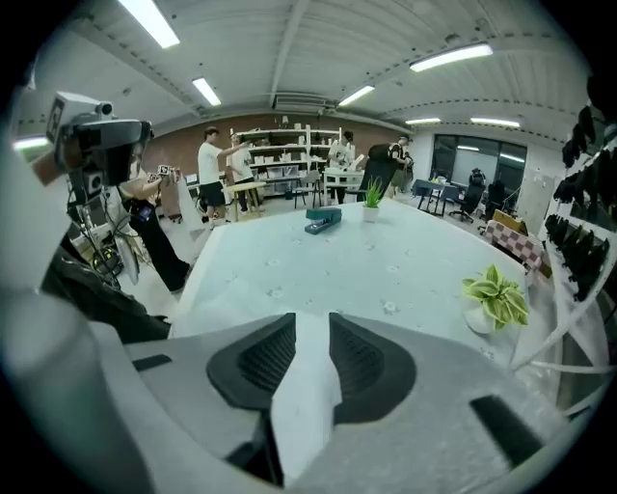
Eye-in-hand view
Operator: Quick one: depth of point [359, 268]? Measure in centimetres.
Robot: 25.1
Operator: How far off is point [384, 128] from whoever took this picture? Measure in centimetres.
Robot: 407.5
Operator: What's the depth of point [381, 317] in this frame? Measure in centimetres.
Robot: 16.5
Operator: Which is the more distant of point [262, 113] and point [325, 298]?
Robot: point [262, 113]
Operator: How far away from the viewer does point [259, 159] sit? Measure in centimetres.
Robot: 352.7
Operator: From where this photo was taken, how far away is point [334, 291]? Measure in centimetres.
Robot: 20.9
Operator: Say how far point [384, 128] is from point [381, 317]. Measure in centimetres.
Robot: 627.5
